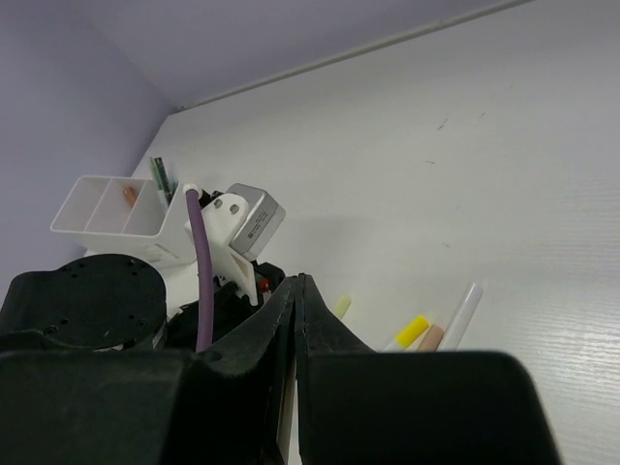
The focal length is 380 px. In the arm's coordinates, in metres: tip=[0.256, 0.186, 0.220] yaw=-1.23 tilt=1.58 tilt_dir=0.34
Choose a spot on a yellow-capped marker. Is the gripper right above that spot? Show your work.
Yellow-capped marker: at (405, 338)
Spot straight below the gripper: (442, 411)
Error right in the image ≈ -0.016 m
Error up in the image ≈ 0.058 m
Image right, in the arm's axes = (cos(yaw), sin(yaw)) = (cos(-1.23), sin(-1.23)) = (0.334, -0.942)
Image up, in the arm's axes = (-sin(yaw), cos(yaw)) = (0.942, 0.334)
Move = error right * image right + error up * image up = -0.016 * (0.334, -0.942) + 0.058 * (0.942, 0.334) = (0.049, 0.034) m
Goal = tip + move = (0.256, 0.186) + (0.049, 0.034) = (0.305, 0.220) m
Length of the move = sqrt(0.049^2 + 0.034^2) = 0.060 m
Lined up (within 0.02 m)? 0.060 >= 0.02, so no
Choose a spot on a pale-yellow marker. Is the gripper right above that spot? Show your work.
Pale-yellow marker: at (343, 304)
Spot straight below the gripper: (442, 411)
Error right in the image ≈ -0.071 m
Error up in the image ≈ 0.106 m
Image right, in the arm's axes = (cos(yaw), sin(yaw)) = (cos(-1.23), sin(-1.23)) = (0.334, -0.942)
Image up, in the arm's axes = (-sin(yaw), cos(yaw)) = (0.942, 0.334)
Move = error right * image right + error up * image up = -0.071 * (0.334, -0.942) + 0.106 * (0.942, 0.334) = (0.076, 0.102) m
Goal = tip + move = (0.256, 0.186) + (0.076, 0.102) = (0.332, 0.288) m
Length of the move = sqrt(0.076^2 + 0.102^2) = 0.127 m
Lined up (within 0.02 m)? 0.127 >= 0.02, so no
